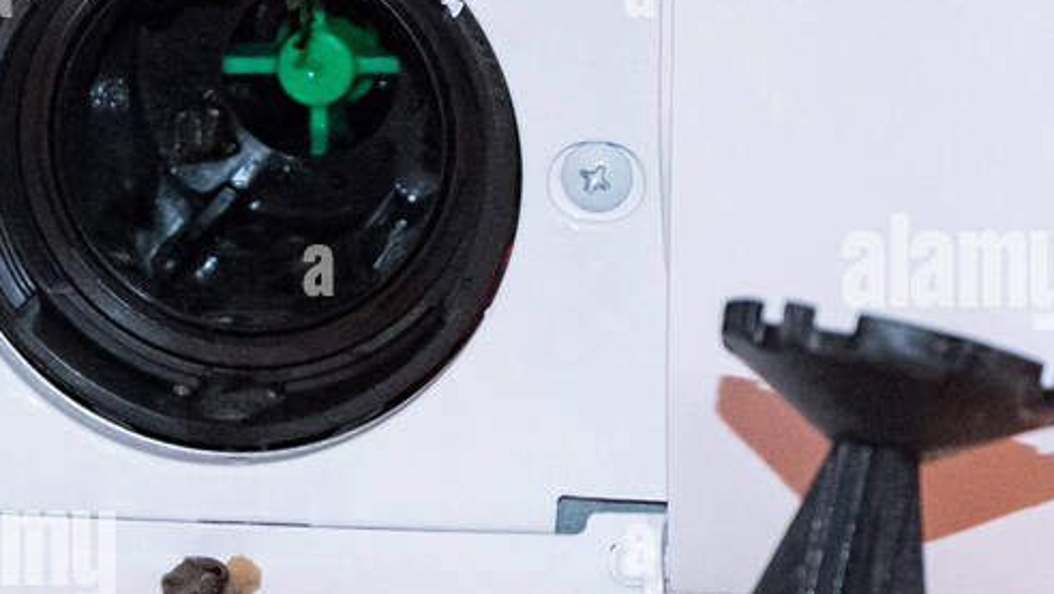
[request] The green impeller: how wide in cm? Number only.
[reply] 2.5
